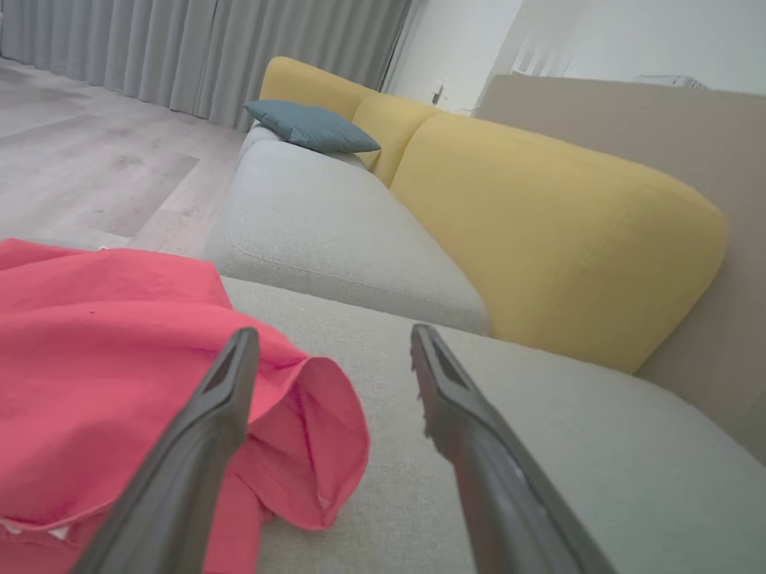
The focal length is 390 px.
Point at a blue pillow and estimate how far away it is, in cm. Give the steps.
Location: (309, 126)
Opposite edges: (244, 106), (379, 148)
Apparent size = sqrt((379 - 244)**2 + (148 - 106)**2) = 141 px
Physical size ~ 64.5 cm
Depth = focal length * physical size / apparent size = 390 * 64.5 / 141 = 178.4 cm
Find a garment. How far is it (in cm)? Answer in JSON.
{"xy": [15, 373], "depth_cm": 17.7}
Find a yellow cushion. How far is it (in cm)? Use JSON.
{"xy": [582, 240], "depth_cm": 67.5}
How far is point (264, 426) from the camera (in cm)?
23.0
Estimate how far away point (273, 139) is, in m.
1.524
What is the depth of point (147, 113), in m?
2.890
